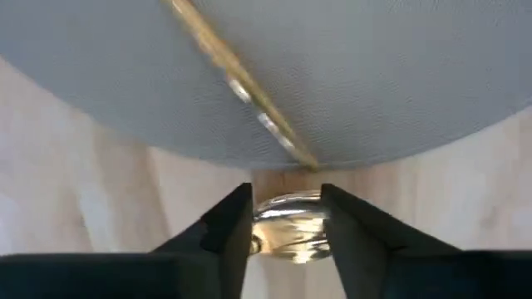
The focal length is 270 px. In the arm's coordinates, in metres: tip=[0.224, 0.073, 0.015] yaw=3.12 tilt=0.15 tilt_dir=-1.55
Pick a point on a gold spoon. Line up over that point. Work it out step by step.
Gold spoon: at (286, 224)
Going straight down, the gripper lands at: (290, 194)
Gap right in the picture ≈ -0.002 m
Gap up in the picture ≈ -0.012 m
Picture right, in the arm's axes = (cos(yaw), sin(yaw)) = (cos(3.12), sin(3.12)) = (-1.000, 0.022)
Picture up, in the arm's axes = (-sin(yaw), cos(yaw)) = (-0.022, -1.000)
Move = gap right · picture right + gap up · picture up = -0.002 · (-1.000, 0.022) + (-0.012) · (-0.022, -1.000) = (0.002, 0.012) m
Goal = tip + move = (0.224, 0.073) + (0.002, 0.012) = (0.226, 0.085) m
Length of the move = √(0.002² + 0.012²) = 0.012 m
Lined up before the move (within 0.02 m)? 0.012 < 0.02, so yes
